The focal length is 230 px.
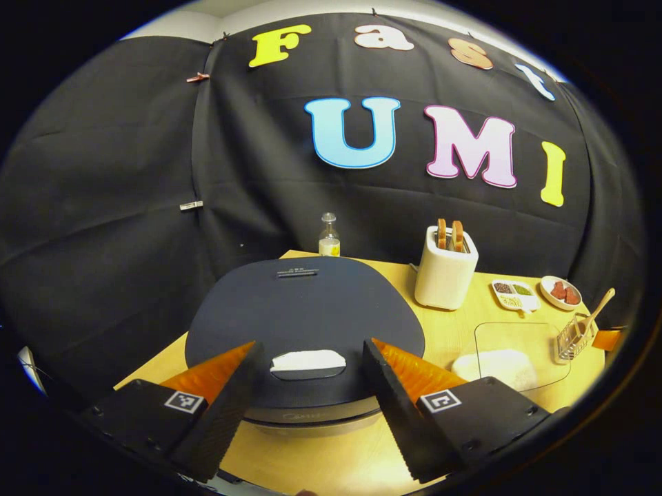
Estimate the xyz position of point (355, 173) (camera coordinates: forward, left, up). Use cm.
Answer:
(70.3, -8.5, 28.3)

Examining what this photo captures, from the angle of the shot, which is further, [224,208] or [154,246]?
[224,208]

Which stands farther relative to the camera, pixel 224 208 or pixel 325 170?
pixel 224 208

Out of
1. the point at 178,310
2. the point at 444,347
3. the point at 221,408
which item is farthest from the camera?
the point at 178,310

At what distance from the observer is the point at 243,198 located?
821 millimetres

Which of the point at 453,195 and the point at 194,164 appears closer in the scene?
the point at 453,195

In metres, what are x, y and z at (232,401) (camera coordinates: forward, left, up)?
(0.071, 0.044, -0.082)

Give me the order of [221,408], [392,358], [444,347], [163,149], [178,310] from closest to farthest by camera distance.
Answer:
[221,408] → [392,358] → [444,347] → [163,149] → [178,310]

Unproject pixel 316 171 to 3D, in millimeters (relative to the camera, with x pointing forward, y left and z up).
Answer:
(730, 46, 306)

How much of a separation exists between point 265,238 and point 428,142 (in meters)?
0.742

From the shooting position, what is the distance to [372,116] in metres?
0.616

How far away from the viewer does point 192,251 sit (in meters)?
0.813

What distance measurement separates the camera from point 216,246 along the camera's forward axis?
0.877 m

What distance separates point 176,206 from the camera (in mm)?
712

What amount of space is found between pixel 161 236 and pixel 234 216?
32.0cm

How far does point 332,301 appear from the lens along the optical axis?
20.9 cm

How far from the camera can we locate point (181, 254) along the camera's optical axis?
0.749 metres

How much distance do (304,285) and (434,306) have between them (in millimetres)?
381

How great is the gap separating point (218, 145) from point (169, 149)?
0.721 ft

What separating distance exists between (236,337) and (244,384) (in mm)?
73

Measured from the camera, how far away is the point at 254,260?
3.011 ft

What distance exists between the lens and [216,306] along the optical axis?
19.5 centimetres

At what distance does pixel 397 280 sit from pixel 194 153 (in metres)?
0.979
